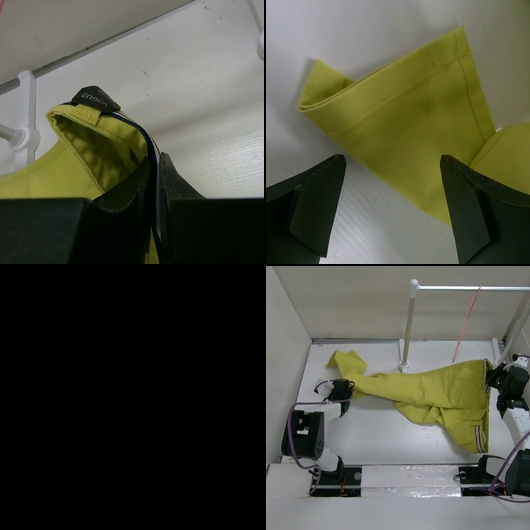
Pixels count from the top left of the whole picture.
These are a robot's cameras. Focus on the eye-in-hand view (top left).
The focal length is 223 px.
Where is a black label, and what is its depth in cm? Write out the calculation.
Location: (91, 97)
Opposite edges: (77, 93), (116, 103)
Span in pixels = sqrt((116 - 77)^2 + (103 - 93)^2) = 40 px
Real span ≈ 2.1 cm
Depth = focal length * real span / span in pixels = 223 * 2.1 / 40 = 11.7 cm
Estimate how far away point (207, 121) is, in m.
0.35
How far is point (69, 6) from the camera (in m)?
0.46
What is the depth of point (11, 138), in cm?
43.6
